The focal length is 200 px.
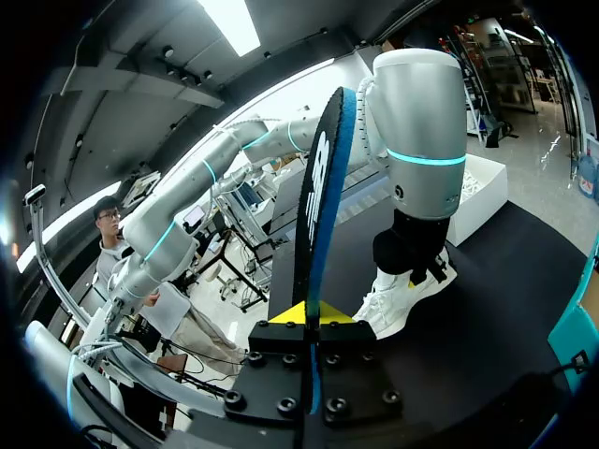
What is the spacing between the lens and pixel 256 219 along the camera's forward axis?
8.425ft

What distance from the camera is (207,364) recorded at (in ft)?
3.430

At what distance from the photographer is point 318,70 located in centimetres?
349.1

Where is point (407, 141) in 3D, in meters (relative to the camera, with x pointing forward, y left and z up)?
(0.162, -0.091, 0.086)

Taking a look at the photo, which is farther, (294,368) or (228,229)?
(228,229)

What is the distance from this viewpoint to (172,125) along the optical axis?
11.102ft

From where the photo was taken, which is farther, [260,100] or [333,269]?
[260,100]

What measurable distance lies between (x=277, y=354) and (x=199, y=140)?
17.318ft

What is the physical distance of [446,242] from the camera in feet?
1.654

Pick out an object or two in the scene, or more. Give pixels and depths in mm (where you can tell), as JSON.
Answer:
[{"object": "shoe", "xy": [401, 300], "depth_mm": 356}, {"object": "insole", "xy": [319, 205]}]

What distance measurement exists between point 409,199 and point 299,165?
13.807ft

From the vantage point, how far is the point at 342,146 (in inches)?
2.80

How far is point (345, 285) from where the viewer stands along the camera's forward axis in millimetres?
618

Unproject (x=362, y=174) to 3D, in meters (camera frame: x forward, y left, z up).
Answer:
(1.316, -0.345, 0.393)

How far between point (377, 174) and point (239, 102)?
418.0 centimetres

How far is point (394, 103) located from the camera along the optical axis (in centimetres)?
14.6

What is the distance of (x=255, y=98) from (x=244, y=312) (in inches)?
170.73

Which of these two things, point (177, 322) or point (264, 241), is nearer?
point (177, 322)
